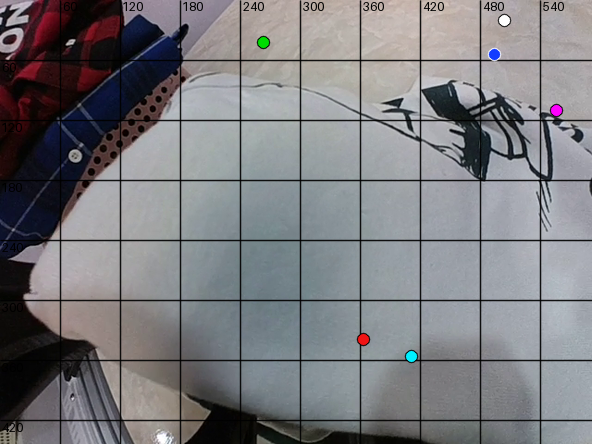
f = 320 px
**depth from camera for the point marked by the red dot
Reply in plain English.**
Somewhere near 7.4 centimetres.

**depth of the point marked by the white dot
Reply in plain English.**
The camera is 17.0 centimetres from the point marked by the white dot.

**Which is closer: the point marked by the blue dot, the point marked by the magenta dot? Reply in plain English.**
It's the point marked by the magenta dot.

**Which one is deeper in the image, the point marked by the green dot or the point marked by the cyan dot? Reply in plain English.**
That would be the point marked by the green dot.

